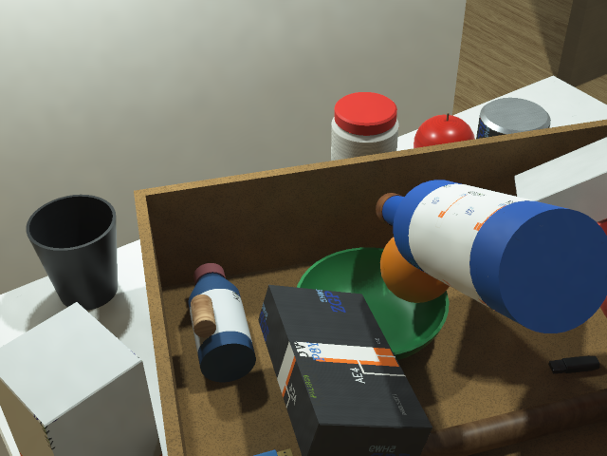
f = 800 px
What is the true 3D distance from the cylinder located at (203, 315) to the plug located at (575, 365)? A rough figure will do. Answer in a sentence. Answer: The distance from the cylinder located at (203, 315) to the plug located at (575, 365) is 332mm.
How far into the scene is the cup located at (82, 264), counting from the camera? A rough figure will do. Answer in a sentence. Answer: The cup located at (82, 264) has a depth from the camera of 743mm.
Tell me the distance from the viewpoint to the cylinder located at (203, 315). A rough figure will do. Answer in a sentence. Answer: In this image, the depth of the cylinder located at (203, 315) is roughly 683mm.
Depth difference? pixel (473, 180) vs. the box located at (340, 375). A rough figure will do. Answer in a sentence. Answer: From the camera, pixel (473, 180) is more distant than the box located at (340, 375) by 228mm.
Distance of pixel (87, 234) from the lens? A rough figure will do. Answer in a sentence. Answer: The photo places pixel (87, 234) at a depth of 809mm.
